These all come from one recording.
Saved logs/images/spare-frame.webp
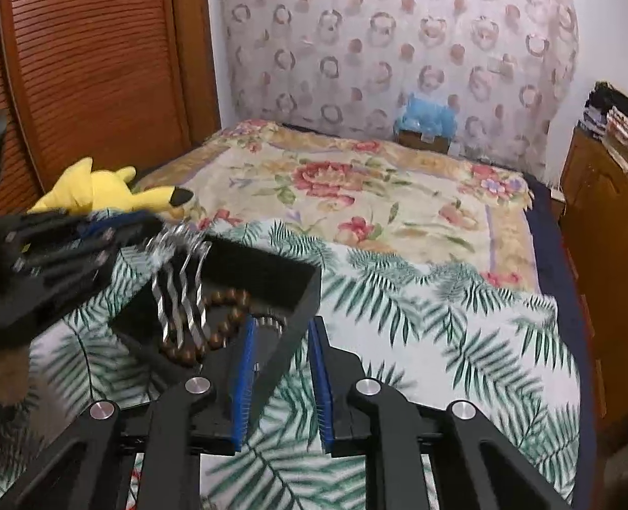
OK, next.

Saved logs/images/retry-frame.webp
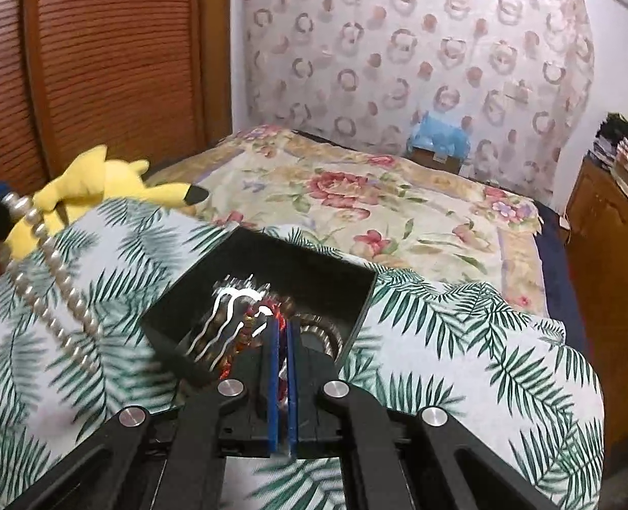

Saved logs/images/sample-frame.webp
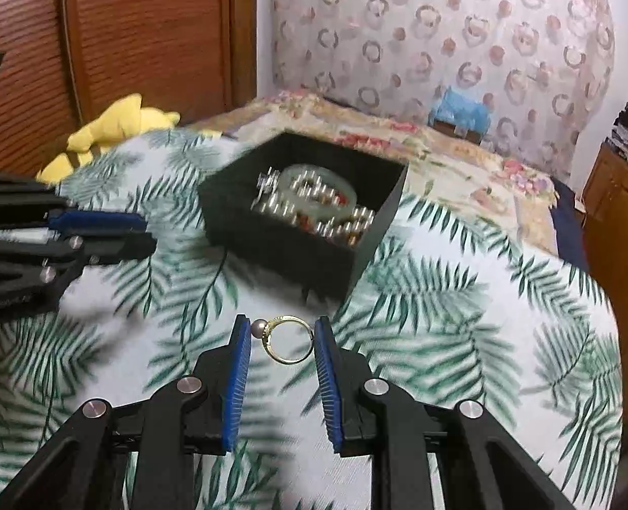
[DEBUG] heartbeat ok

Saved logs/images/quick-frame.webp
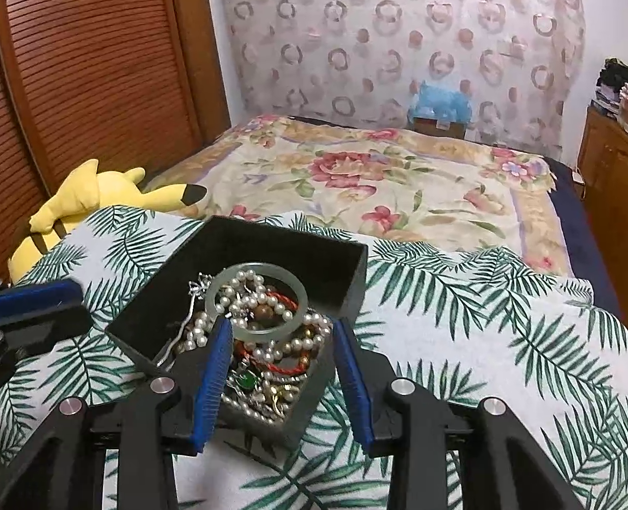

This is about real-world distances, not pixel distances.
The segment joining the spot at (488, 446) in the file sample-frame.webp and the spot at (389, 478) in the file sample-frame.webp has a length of 29 mm.
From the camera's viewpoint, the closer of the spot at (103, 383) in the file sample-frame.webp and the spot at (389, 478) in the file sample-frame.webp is the spot at (389, 478) in the file sample-frame.webp.
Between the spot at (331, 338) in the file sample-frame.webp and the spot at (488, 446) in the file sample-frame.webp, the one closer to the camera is the spot at (488, 446) in the file sample-frame.webp.
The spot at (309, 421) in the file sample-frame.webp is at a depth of 158 mm.
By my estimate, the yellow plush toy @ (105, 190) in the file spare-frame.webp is 621 mm from the camera.
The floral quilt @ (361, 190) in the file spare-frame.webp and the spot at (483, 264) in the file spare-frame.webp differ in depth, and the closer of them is the spot at (483, 264) in the file spare-frame.webp.
